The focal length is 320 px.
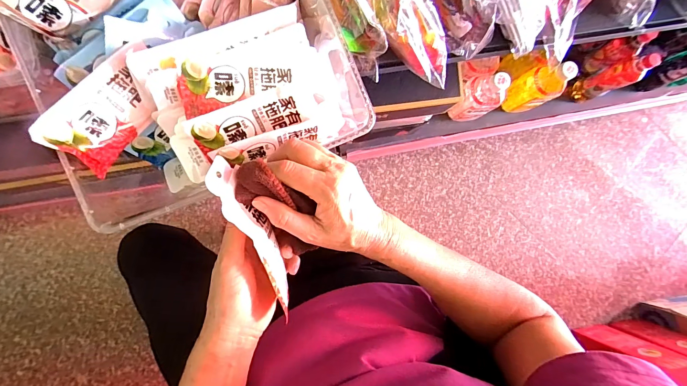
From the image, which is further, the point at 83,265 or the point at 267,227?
the point at 83,265

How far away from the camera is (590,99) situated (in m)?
0.912

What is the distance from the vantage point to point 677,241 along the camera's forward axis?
1.002 meters

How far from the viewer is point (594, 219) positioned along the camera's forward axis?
3.387 ft

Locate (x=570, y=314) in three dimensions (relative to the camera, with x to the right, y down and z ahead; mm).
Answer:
(746, 400, 1037)

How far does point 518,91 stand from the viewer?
841mm

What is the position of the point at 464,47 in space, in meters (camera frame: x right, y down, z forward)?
(0.183, -0.221, 0.479)

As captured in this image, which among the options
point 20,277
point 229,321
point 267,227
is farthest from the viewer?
point 20,277

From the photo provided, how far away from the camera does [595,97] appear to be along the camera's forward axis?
2.932 feet

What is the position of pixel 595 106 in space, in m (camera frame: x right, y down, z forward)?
(0.756, -0.260, 0.946)

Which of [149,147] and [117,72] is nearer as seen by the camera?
[117,72]

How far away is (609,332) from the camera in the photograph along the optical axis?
3.187 feet

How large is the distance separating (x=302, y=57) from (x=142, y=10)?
172 mm

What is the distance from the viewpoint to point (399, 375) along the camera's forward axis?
271mm

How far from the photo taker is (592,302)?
1038 mm

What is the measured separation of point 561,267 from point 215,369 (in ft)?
3.680

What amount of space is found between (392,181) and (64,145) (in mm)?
834

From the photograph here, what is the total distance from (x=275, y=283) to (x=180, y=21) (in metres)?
0.311

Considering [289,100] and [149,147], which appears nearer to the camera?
[289,100]

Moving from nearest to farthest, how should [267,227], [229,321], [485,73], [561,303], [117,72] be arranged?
[229,321], [267,227], [117,72], [485,73], [561,303]

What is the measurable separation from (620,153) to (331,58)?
117.6 centimetres

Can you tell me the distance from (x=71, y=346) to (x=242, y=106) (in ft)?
3.395

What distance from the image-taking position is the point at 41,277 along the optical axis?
2.963 feet
